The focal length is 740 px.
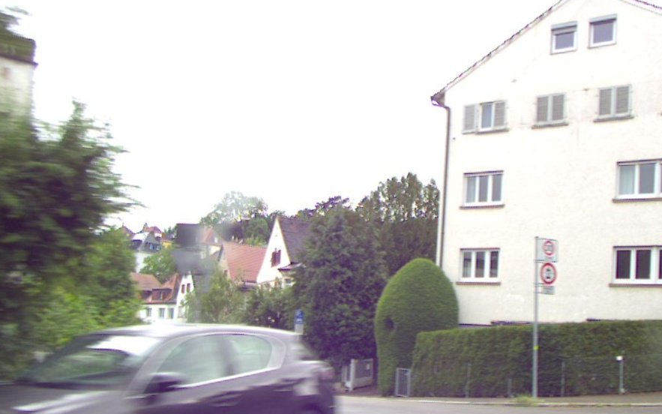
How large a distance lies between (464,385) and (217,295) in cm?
4736

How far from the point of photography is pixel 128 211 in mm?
11275

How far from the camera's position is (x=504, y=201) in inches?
1149

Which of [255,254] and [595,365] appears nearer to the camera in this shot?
[595,365]

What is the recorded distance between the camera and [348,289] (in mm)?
34072

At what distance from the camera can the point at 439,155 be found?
1221 inches

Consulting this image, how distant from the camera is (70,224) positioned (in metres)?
11.0

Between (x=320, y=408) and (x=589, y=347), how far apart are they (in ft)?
51.3

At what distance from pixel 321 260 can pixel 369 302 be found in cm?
293

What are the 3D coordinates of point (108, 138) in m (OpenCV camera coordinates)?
(-3.11, -0.90, 10.45)

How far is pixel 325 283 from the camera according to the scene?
33340mm

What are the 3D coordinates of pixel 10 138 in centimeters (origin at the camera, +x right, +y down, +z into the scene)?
(-483, -97, 1127)

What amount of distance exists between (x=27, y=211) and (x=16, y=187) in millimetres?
385

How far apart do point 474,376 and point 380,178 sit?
2358 centimetres

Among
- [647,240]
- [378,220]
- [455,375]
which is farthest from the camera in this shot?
[378,220]

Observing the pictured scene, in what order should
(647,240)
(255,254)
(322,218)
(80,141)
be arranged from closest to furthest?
(80,141), (647,240), (322,218), (255,254)

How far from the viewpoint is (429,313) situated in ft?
92.3

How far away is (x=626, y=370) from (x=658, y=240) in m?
7.16

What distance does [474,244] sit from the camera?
29643 mm

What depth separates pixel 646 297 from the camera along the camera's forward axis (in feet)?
84.7

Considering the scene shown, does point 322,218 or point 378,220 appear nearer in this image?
point 322,218

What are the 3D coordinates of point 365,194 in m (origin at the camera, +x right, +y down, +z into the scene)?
(2.01, -0.64, 43.56)

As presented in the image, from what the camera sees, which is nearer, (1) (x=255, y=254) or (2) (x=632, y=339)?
(2) (x=632, y=339)
